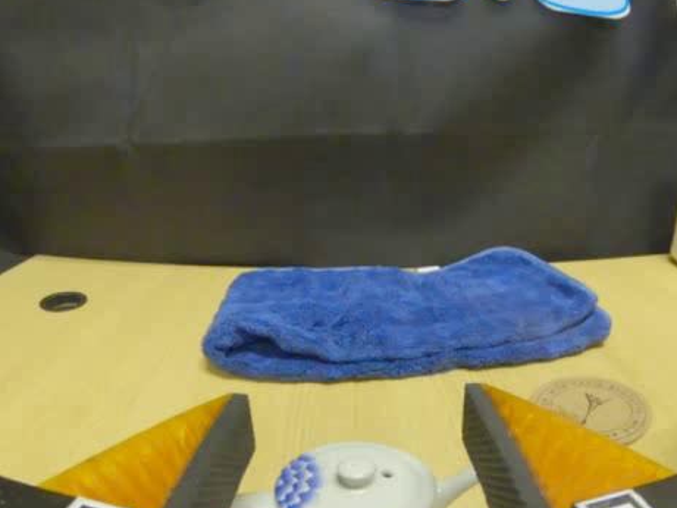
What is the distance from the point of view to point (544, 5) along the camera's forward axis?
19.53 inches

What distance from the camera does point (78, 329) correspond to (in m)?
0.423

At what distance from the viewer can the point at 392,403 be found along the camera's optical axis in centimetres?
34.0

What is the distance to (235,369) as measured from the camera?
368mm

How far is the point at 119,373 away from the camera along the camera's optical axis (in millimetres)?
357

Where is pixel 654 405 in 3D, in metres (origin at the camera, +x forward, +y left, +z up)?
(0.286, -0.239, -0.143)

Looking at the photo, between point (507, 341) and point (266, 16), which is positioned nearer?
point (507, 341)

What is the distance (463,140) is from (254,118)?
0.868ft

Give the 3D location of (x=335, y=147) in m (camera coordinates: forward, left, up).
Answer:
(0.561, 0.004, 0.148)

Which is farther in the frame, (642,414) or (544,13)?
(544,13)

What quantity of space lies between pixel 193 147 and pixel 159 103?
78 mm

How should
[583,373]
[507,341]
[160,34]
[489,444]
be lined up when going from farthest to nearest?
1. [160,34]
2. [507,341]
3. [583,373]
4. [489,444]

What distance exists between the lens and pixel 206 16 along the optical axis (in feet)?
1.613

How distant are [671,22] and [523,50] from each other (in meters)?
0.292

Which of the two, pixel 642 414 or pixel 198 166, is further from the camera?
pixel 198 166

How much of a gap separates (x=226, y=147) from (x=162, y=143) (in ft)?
0.280

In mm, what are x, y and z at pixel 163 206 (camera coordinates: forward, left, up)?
(585, 230, 66)

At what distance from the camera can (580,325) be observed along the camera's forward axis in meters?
0.392

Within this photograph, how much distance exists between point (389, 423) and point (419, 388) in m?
0.054

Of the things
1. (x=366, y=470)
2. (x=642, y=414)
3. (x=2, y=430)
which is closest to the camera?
(x=366, y=470)

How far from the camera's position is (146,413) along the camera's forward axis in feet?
1.015

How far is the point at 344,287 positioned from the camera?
1.579 feet

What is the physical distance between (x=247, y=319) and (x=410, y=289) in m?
0.169
